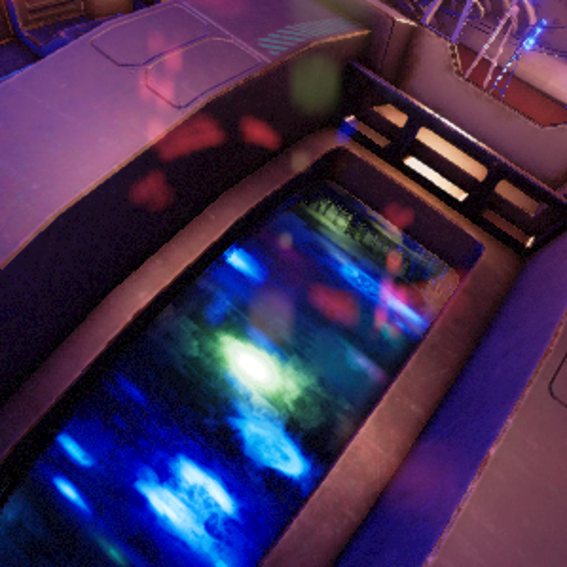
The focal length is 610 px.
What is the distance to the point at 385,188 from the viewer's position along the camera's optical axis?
3.53m

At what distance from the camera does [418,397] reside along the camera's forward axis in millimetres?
2666

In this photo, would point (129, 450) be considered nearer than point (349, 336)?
Yes

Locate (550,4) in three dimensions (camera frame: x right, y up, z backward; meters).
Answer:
(9.01, 9.44, -19.27)

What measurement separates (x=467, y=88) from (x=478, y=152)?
848 millimetres

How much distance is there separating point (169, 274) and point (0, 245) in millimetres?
764

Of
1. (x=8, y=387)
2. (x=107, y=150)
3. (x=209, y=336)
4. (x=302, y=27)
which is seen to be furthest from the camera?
(x=302, y=27)

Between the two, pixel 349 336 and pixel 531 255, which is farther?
pixel 531 255

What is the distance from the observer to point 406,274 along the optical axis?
3.29 m

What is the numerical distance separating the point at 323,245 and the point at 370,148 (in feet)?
2.60

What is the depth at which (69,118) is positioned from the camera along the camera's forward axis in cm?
242

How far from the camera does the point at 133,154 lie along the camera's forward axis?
239 cm

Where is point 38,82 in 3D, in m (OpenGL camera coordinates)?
(-1.03, 0.86, -2.49)

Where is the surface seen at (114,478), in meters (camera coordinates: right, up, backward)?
(-0.71, -0.80, -2.69)

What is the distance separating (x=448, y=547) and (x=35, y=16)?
3.22 metres

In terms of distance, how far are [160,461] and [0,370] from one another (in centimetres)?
75

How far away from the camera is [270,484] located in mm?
2663

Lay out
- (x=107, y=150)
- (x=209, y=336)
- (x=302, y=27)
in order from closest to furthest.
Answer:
1. (x=107, y=150)
2. (x=209, y=336)
3. (x=302, y=27)

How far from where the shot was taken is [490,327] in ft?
9.52

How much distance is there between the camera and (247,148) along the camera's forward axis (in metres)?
2.99

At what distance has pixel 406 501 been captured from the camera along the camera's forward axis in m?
2.26

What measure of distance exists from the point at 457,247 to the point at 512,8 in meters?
9.14

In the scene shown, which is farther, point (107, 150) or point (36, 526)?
point (36, 526)
